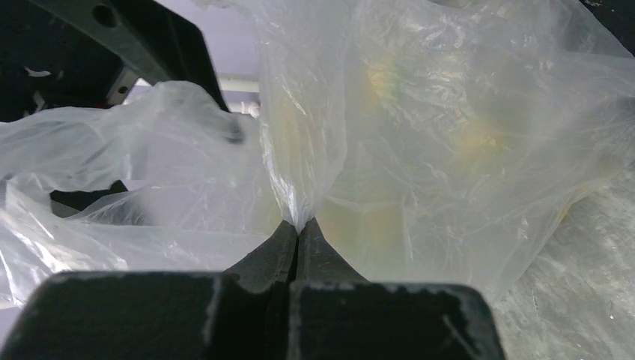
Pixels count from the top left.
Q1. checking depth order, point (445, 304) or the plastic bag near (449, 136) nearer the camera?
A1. Between point (445, 304) and the plastic bag near (449, 136), the one closer to the camera is point (445, 304).

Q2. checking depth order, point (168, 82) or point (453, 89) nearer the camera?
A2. Between point (168, 82) and point (453, 89), the one closer to the camera is point (168, 82).

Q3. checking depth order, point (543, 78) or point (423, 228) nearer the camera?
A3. Between point (543, 78) and point (423, 228), the one closer to the camera is point (543, 78).

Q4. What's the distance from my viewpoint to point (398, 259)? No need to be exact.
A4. In this image, the depth of point (398, 259) is roughly 29 cm.

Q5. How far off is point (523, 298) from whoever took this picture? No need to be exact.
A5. Point (523, 298) is at a depth of 28 cm.

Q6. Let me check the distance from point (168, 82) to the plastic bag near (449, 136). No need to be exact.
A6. The segment joining point (168, 82) and the plastic bag near (449, 136) has a length of 22 cm.

